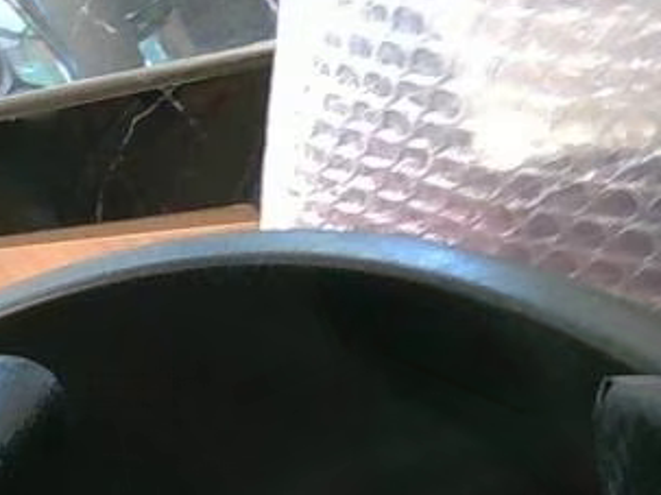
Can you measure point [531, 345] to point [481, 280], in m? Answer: ~0.014 m
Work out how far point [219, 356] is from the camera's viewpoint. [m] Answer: About 0.200 m from the camera.
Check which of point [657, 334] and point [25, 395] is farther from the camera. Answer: Point [657, 334] lies farther out.
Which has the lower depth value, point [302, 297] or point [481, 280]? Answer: Point [481, 280] is closest.
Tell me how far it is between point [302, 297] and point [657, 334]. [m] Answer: I'd say 0.070 m.
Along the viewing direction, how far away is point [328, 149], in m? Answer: Estimated at 0.217 m.
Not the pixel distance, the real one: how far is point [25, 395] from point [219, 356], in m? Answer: Close to 0.115 m.
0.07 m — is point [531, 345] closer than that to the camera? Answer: No.
